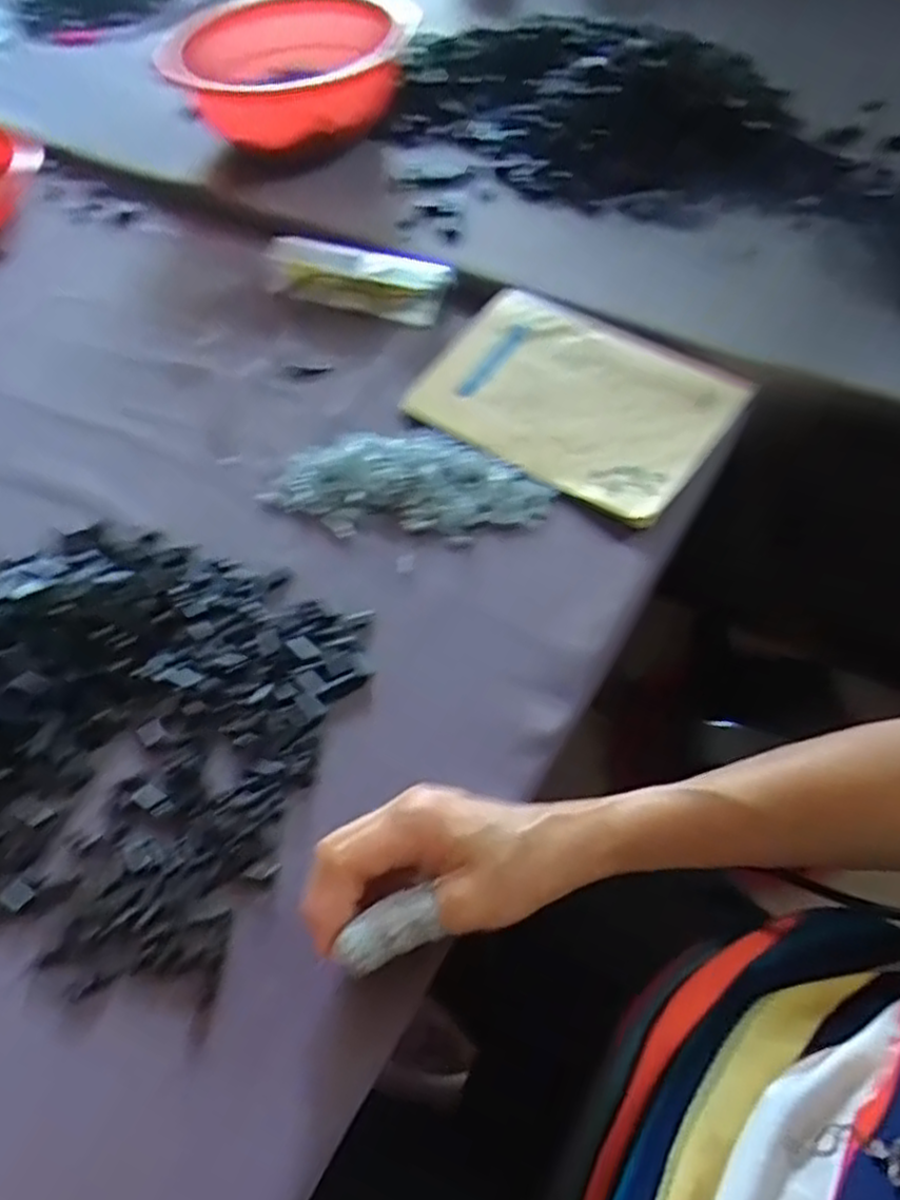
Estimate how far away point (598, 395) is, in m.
0.552
